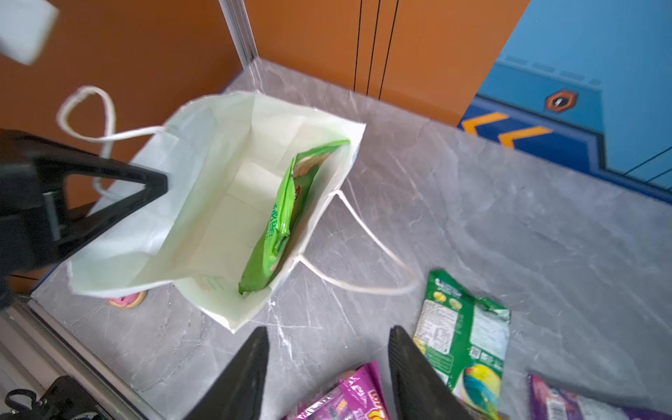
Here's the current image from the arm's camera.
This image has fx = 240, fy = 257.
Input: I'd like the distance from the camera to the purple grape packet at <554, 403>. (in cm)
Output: The depth of the purple grape packet at <554, 403> is 31.7 centimeters.
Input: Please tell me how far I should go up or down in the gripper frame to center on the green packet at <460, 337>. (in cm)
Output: The up/down move of the end effector in its own frame that lines it up with the green packet at <460, 337> is 23.4 centimeters down.
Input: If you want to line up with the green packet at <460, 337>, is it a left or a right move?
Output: To grasp the green packet at <460, 337>, the jaws have to slide right.
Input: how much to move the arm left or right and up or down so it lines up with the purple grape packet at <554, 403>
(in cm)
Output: Aligning the claw with the purple grape packet at <554, 403> in the gripper frame takes 30.7 centimeters right and 28.0 centimeters down.
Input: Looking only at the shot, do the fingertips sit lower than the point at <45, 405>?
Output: No.
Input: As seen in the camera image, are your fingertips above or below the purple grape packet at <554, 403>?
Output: The fingertips appear above the purple grape packet at <554, 403> in the camera image.
